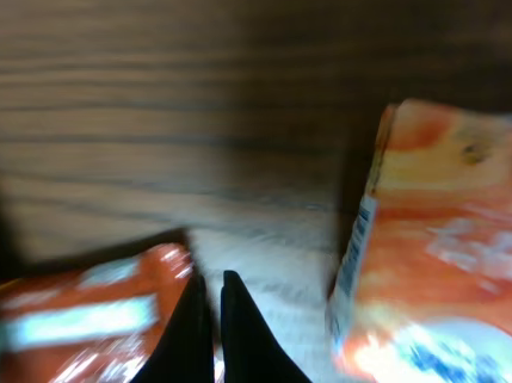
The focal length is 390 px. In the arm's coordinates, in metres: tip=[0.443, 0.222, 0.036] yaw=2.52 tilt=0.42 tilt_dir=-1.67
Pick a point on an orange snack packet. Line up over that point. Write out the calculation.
Orange snack packet: pixel (460, 304)
Spot straight below the gripper: (232, 257)
Error right in the image ≈ 0.063 m
Error up in the image ≈ -0.002 m
Image right, in the arm's axes = (cos(yaw), sin(yaw)) = (cos(2.52), sin(2.52)) = (-0.813, 0.582)
Image up, in the arm's axes = (-sin(yaw), cos(yaw)) = (-0.582, -0.813)
Move = error right · image right + error up · image up = 0.063 · (-0.813, 0.582) + (-0.002) · (-0.582, -0.813) = (-0.050, 0.038) m
Goal = tip + move = (0.443, 0.222) + (-0.050, 0.038) = (0.393, 0.260) m
Length of the move = √((-0.050)² + 0.038²) = 0.063 m
Already lined up (within 0.02 m)? 0.063 ≥ 0.02, so no
